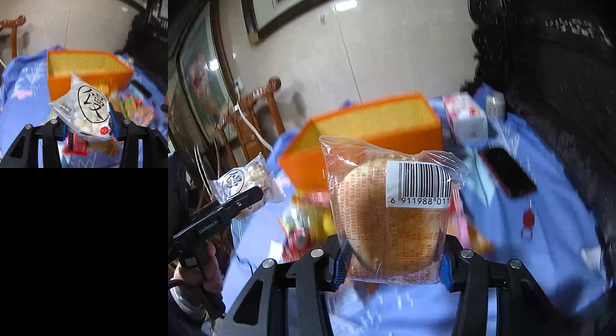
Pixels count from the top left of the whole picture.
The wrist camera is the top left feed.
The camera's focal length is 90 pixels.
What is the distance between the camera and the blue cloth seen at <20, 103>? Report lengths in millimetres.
~256 millimetres.
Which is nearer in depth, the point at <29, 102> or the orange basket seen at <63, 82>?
The orange basket seen at <63, 82>.
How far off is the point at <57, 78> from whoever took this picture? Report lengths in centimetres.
~22 centimetres.
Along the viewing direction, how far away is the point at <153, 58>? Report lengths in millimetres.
~479 millimetres.
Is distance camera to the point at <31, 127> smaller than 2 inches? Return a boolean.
False
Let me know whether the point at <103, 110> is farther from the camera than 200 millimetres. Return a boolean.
False
